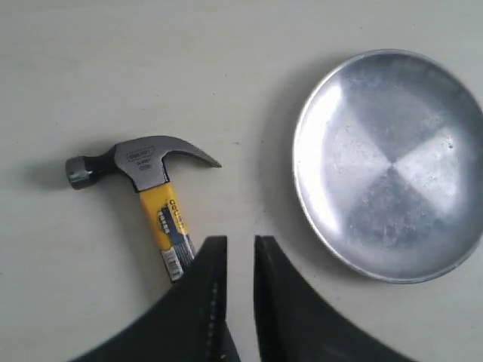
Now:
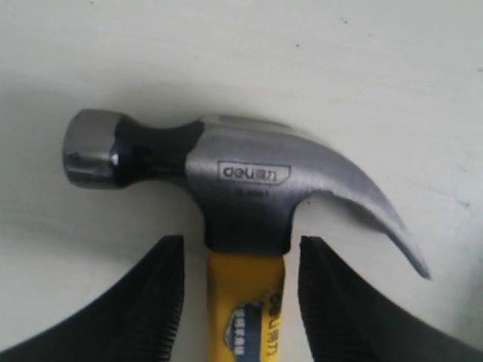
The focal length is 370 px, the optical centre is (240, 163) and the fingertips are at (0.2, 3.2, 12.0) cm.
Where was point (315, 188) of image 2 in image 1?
[165, 151]
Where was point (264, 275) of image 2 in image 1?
[163, 193]
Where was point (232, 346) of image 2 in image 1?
[163, 230]
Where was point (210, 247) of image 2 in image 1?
[137, 190]
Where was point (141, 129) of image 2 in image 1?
[92, 158]
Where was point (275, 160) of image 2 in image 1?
[146, 146]
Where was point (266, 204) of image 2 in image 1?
[151, 164]
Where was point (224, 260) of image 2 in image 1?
[145, 194]
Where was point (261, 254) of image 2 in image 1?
[158, 185]
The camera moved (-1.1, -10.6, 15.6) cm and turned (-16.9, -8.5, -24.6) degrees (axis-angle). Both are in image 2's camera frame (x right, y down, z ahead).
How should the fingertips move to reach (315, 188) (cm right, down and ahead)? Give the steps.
In image 1: (165, 151)
Lens distortion: small
Without the rotation = (165, 151) rotated by (16.9, 8.5, 24.6) degrees = (253, 21)
Shift in y = 21 − 188 = -167 px
Pixels from centre = 21 − 163 = -142 px
Depth = (focal length × move down − pixels from centre × move ahead) / shift = (370 × (-10.6) − (-142) × 15.6) / (-167) = (-3922 − (-2215.2)) / (-167) = -1706.8 / (-167) = 10.2 cm
Right of the camera = (x − centre x) × depth / focal length = (315 − 240) × 10.2 / 370 = 2.1 cm
Down from the camera = (y − centre y) × depth / focal length = (188 − 163) × 10.2 / 370 = 0.7 cm
Offset = (right, down, depth) − fingertips = (2.1, 0.7, 10.2) − (0.2, 3.2, 12.0) = (1.9, -2.5, -1.8) cm
If I closed now, would that point be between the fingertips? no
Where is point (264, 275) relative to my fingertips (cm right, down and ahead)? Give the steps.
In image 1: (163, 193)
Lens distortion: small
Without the rotation = (163, 193) rotated by (16.9, 8.5, 24.6) degrees = (234, 62)
Shift in y = 62 − 275 = -213 px
Pixels from centre = 62 − 163 = -101 px
Depth = (focal length × move down − pixels from centre × move ahead) / shift = (370 × (-10.6) − (-101) × 15.6) / (-213) = (-3922 − (-1575.6)) / (-213) = -2346.4 / (-213) = 11.0 cm
Right of the camera = (x − centre x) × depth / focal length = (264 − 240) × 11.0 / 370 = 0.7 cm
Down from the camera = (y − centre y) × depth / focal length = (275 − 163) × 11.0 / 370 = 3.3 cm
Offset = (right, down, depth) − fingertips = (0.7, 3.3, 11.0) − (0.2, 3.2, 12.0) = (0.5, 0.1, -1.0) cm
If I closed now, would that point be between the fingertips? yes
